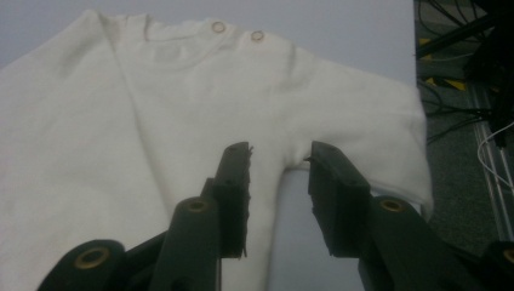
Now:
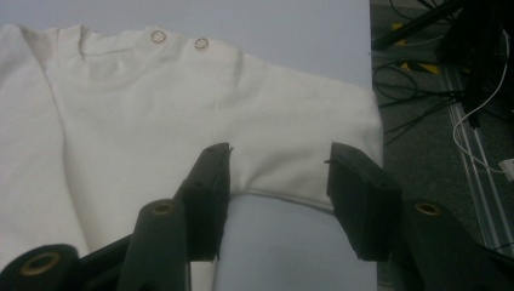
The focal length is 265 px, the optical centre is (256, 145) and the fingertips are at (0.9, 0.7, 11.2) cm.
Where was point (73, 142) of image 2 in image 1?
[142, 113]
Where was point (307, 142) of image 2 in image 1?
[356, 128]
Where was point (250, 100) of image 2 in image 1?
[302, 88]
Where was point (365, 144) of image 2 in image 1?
[411, 134]
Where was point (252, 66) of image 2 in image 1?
[304, 58]
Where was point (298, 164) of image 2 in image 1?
[348, 145]
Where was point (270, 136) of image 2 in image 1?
[322, 120]
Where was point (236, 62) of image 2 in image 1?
[290, 54]
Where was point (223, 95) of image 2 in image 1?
[278, 82]
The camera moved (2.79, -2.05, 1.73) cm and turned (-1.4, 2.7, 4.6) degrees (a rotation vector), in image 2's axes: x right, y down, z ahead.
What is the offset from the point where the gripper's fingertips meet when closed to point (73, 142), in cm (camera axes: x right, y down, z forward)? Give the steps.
Match in image 1: (142, 113)
Lens distortion: small
With the camera's turn undone = (142, 113) rotated by (1.4, -2.7, -4.6) degrees = (124, 116)
Shift in x = 124 - 73 = 51 px
Pixels from centre = 124 - 256 = -132 px
Depth = (focal length × move right - pixels from centre × move ahead) / shift = (265 × 2.79 - (-132) × 1.73) / 51 = (739.35 - (-228.36)) / 51 = 967.71 / 51 = 19.0 cm
Right of the camera ≈ -13.3 cm
Down from the camera ≈ -0.2 cm
From the fingertips = (right, down, depth) - fingertips = (-13.3, -0.2, 19.0) - (0.9, 0.7, 11.2) = (-14.2, -0.9, 7.8) cm
Between the fingers? no
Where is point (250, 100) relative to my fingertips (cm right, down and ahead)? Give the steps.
Match in image 1: (302, 88)
Lens distortion: small
With the camera's turn undone = (302, 88) rotated by (1.4, -2.7, -4.6) degrees = (285, 79)
Shift in x = 285 - 250 = 35 px
Pixels from centre = 285 - 256 = 29 px
Depth = (focal length × move right - pixels from centre × move ahead) / shift = (265 × 2.79 - 29 × 1.73) / 35 = (739.35 - 50.17) / 35 = 689.18 / 35 = 19.7 cm
Right of the camera = (x - centre x) × depth / focal length = (250 - 256) × 19.7 / 265 = -0.4 cm
Down from the camera = (y - centre y) × depth / focal length = (100 - 145) × 19.7 / 265 = -3.3 cm
From the fingertips = (right, down, depth) - fingertips = (-0.4, -3.3, 19.7) - (0.9, 0.7, 11.2) = (-1.3, -4.0, 8.5) cm
Between the fingers? no
